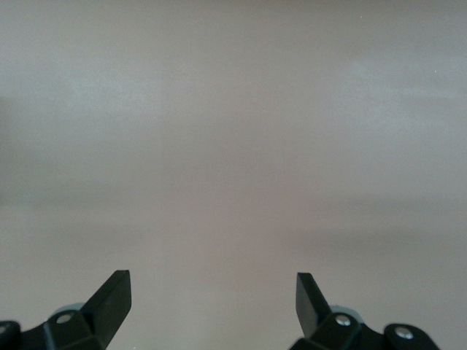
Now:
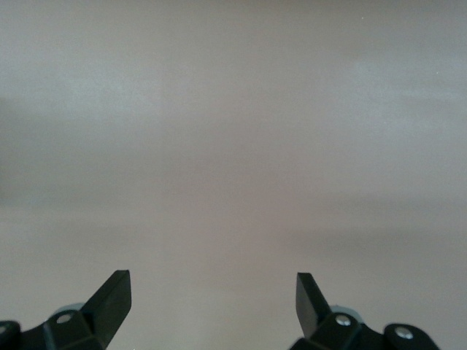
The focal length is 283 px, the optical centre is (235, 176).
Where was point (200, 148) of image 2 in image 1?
[199, 147]
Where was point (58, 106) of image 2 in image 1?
[58, 105]
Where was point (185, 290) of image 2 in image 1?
[185, 290]
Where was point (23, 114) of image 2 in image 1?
[23, 113]
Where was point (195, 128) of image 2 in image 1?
[195, 127]
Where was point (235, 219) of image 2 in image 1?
[235, 217]
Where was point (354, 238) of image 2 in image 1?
[354, 237]
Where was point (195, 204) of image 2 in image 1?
[195, 203]
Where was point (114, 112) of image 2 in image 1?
[114, 111]
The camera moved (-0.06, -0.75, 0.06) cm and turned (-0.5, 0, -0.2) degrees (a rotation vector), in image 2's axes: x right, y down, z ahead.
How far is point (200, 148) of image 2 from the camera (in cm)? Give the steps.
In image 1: (199, 147)
Lens distortion: small
Without the rotation = (199, 147) rotated by (0.5, 0, 0.2) degrees = (199, 144)
Disparity in y = 144 - 148 = -4 px, too small to triangulate
Depth by eye ≈ 54.4 cm
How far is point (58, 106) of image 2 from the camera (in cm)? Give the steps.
In image 1: (58, 105)
Lens distortion: small
Without the rotation = (58, 105) rotated by (0.5, 0, 0.2) degrees = (58, 102)
Disparity in y = 102 - 106 = -4 px, too small to triangulate
Depth by eye ≈ 53.9 cm
